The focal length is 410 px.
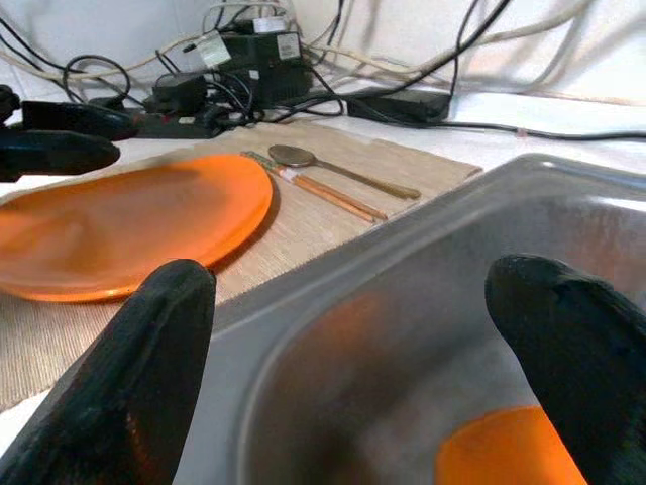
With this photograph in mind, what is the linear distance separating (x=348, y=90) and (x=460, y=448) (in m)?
0.53

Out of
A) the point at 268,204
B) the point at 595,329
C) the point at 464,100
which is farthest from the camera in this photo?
the point at 464,100

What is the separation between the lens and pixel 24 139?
269 millimetres

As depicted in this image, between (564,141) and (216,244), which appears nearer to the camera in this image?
(216,244)

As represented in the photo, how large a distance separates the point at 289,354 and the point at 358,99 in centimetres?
43.2

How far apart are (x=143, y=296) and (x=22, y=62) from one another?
2.550 feet

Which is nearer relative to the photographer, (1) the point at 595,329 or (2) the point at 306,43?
(1) the point at 595,329

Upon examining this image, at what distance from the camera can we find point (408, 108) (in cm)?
50.9

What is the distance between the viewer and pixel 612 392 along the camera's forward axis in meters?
0.06

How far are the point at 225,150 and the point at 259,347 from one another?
1.086 ft

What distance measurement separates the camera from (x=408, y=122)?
0.51 metres

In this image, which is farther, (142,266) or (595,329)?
(142,266)

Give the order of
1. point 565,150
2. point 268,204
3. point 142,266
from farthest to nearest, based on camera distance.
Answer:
1. point 565,150
2. point 268,204
3. point 142,266

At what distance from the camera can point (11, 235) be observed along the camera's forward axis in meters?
0.30

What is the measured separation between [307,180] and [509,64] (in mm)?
272

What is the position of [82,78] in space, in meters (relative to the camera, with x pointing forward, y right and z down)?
(0.679, -0.404, -0.266)

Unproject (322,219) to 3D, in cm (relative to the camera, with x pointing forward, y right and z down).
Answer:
(32.1, 0.0, -1.3)

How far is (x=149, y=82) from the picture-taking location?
0.73 metres

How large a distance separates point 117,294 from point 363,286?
147mm

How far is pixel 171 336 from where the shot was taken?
2.78 inches

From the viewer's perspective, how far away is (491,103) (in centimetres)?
47.2

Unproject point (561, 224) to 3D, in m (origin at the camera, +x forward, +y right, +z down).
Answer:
(0.329, 0.195, -0.010)

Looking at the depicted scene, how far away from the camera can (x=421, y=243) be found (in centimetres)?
29.1
